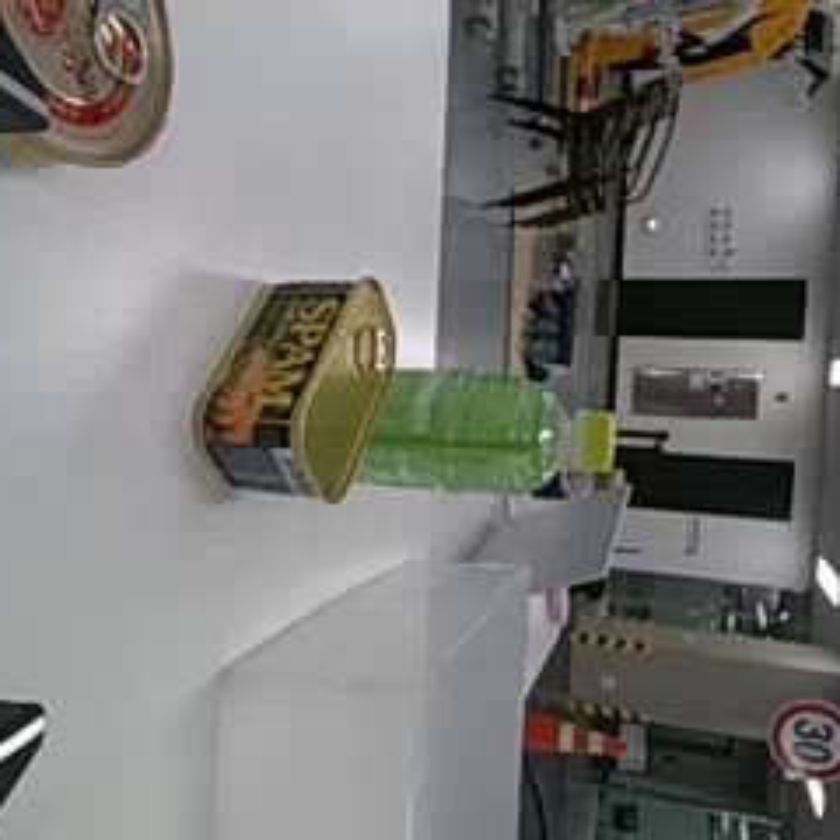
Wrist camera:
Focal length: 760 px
If you scatter-plot the objects' pixel coordinates on matplotlib's default y-up axes without inverting them, which of the rectangular can at x=288, y=400 or the round can at x=92, y=43 is plotted lower?
Answer: the round can
To put the round can at x=92, y=43 on the opposite side of the rectangular can at x=288, y=400 in the camera's view, should it be moved right or left?
Answer: right
From the camera's view, the space between the rectangular can at x=288, y=400 and the round can at x=92, y=43 lies on which side of the round can at x=92, y=43, right or left?
Answer: right
If the round can at x=92, y=43 were moved to exactly where the rectangular can at x=288, y=400 is, would it look smaller in the photo?
Answer: yes
If you read the image row by row starting at the top edge, which of the round can at x=92, y=43 or the rectangular can at x=288, y=400 comes up first?
Answer: the round can
